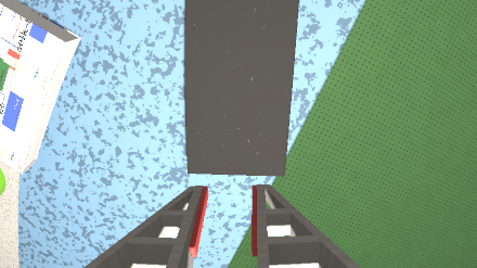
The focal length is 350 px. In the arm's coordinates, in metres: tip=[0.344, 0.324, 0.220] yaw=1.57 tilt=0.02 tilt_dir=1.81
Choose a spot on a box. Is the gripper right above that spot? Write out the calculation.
Box: pixel (240, 56)
Where the gripper would land: (239, 68)
Error right in the image ~ 0.000 m
Error up in the image ~ 0.010 m
Image right, in the arm's axes = (cos(yaw), sin(yaw)) = (cos(1.57), sin(1.57)) = (0.001, 1.000)
Image up, in the arm's axes = (-sin(yaw), cos(yaw)) = (-1.000, 0.001)
Move = error right * image right + error up * image up = 0.000 * (0.001, 1.000) + 0.010 * (-1.000, 0.001) = (-0.010, 0.000) m
Goal = tip + move = (0.344, 0.324) + (-0.010, 0.000) = (0.334, 0.324) m
Length of the move = sqrt((-0.010)**2 + 0.000**2) = 0.010 m
Lined up (within 0.02 m)? 0.010 < 0.02, so yes
